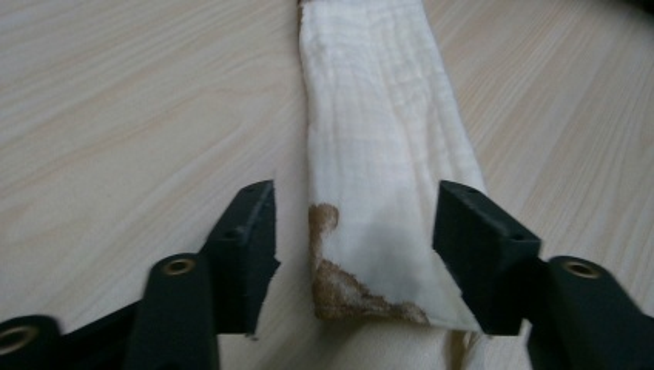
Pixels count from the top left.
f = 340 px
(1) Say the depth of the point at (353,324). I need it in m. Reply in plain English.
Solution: The depth is 0.122 m.
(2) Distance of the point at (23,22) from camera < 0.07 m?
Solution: Nope.
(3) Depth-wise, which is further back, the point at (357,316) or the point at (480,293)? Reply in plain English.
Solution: The more distant is the point at (357,316).
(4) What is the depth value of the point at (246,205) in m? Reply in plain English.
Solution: That's 0.084 m.
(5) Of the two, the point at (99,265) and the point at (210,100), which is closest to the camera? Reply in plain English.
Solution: The point at (99,265) is nearer.
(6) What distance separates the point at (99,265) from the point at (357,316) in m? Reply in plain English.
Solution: Straight line: 0.096 m.
